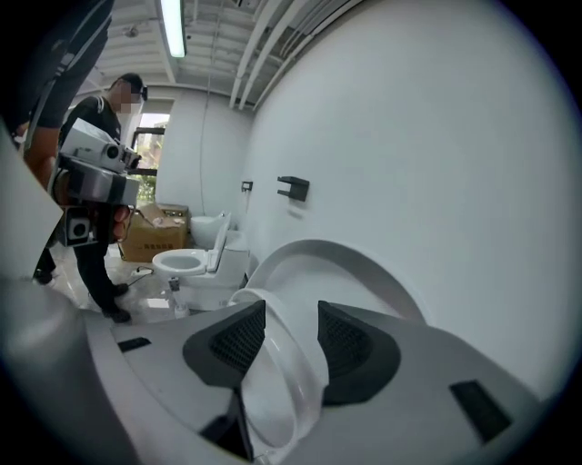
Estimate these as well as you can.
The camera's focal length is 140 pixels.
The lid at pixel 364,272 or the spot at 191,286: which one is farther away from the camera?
spot at 191,286

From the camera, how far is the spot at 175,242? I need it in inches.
51.2

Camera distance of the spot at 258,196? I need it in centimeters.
126.9

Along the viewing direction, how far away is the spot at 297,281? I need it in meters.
0.231

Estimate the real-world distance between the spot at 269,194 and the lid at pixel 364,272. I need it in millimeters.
977

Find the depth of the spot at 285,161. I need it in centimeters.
84.2

